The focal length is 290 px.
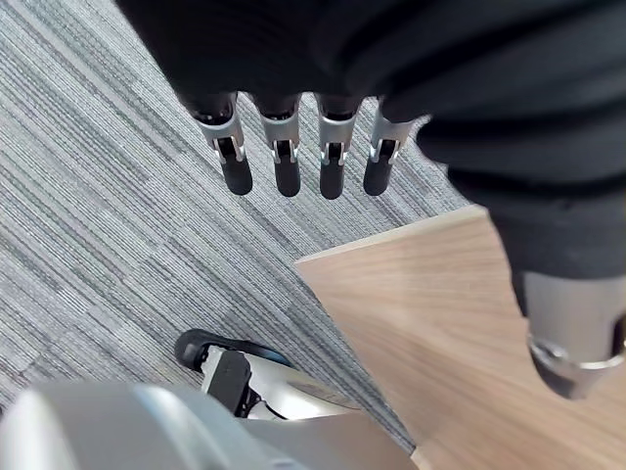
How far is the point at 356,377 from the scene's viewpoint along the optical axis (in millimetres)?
530

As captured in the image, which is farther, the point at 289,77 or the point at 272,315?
the point at 272,315

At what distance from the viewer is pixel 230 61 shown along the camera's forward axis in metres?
0.061

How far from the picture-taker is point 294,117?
13.7 cm

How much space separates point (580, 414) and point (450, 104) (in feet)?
0.470

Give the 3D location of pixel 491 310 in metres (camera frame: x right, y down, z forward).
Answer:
(0.076, 0.031, 0.132)

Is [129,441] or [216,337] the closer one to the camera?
[129,441]

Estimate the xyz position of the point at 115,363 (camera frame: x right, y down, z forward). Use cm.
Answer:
(-30.3, 18.0, 43.7)

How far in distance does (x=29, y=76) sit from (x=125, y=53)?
0.479ft

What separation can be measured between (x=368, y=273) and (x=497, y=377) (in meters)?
0.110

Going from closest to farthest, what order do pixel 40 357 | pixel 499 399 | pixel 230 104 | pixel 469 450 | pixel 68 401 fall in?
1. pixel 68 401
2. pixel 230 104
3. pixel 499 399
4. pixel 469 450
5. pixel 40 357

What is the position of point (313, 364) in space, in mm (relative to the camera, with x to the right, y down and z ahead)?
(-13, 212, 512)

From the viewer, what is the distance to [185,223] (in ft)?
1.591

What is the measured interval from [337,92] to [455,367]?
7.58 inches

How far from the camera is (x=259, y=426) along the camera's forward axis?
9.0cm

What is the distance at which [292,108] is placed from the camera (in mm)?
128

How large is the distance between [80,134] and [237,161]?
1.543 feet

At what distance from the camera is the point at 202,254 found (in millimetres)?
487

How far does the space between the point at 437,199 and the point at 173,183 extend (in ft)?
1.656

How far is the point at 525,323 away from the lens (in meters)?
0.118

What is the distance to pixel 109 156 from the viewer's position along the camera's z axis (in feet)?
1.534

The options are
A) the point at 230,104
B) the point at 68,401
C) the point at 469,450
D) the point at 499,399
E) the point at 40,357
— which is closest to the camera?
the point at 68,401

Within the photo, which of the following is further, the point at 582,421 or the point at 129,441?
the point at 582,421
